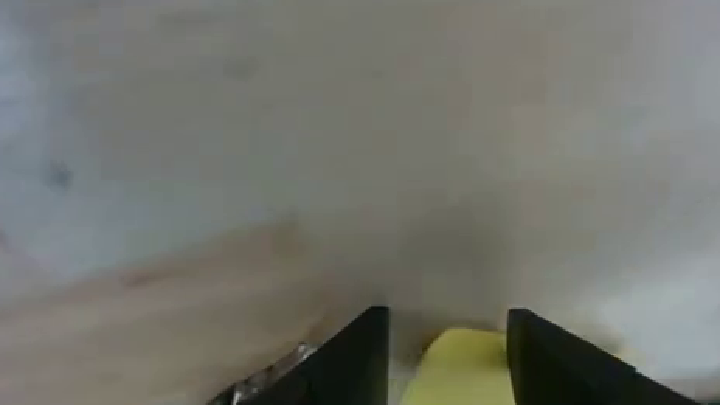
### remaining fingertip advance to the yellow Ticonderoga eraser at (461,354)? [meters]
0.009 m

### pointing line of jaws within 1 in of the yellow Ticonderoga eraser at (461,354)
Yes

